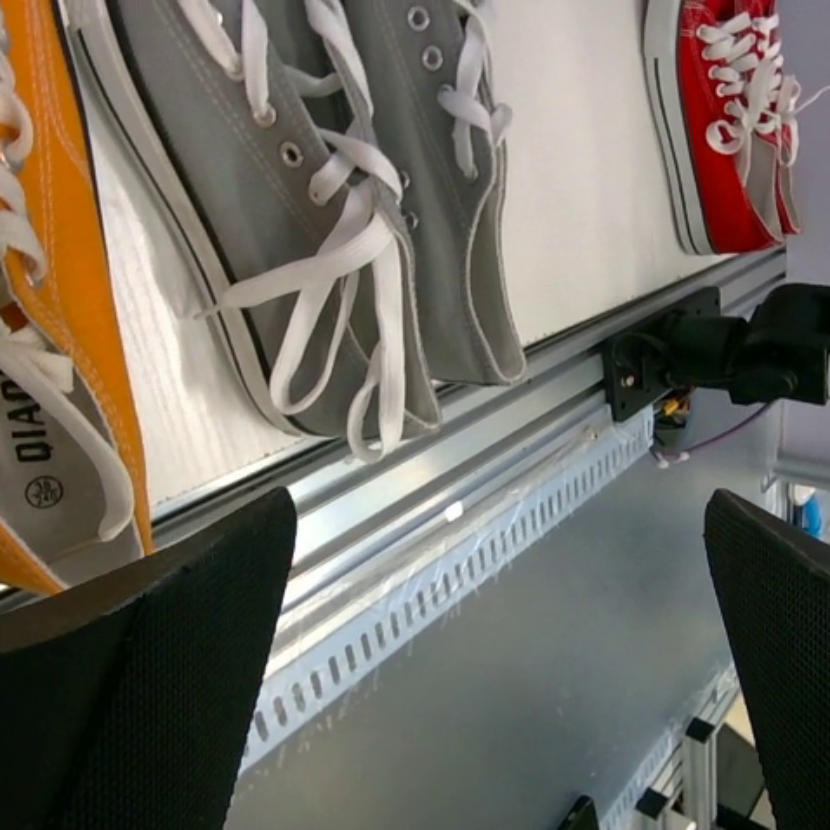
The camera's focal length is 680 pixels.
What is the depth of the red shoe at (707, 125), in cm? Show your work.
Real span ~ 7.7 cm
Opposite edges: (659, 129), (759, 121)
Span in the image = sqrt((759 - 659)**2 + (129 - 121)**2) = 100 px
Depth = focal length * real span / span in the image = 680 * 7.7 / 100 = 52.4 cm
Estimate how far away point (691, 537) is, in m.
0.71
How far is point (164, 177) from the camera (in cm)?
24.3
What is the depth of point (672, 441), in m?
0.64
